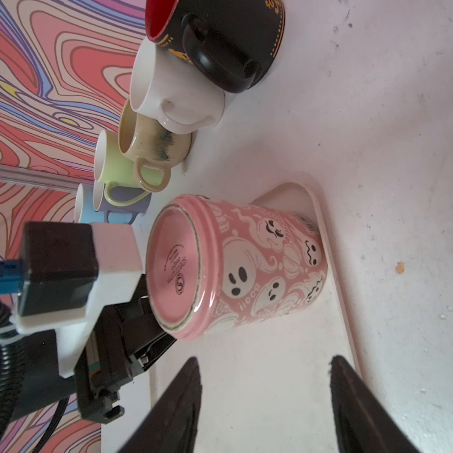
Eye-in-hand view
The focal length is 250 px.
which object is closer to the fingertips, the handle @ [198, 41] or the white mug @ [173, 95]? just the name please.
handle
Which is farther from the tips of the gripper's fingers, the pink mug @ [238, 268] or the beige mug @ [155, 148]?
beige mug
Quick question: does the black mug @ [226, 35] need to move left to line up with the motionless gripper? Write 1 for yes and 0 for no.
0
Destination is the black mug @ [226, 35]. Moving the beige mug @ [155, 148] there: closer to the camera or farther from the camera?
closer
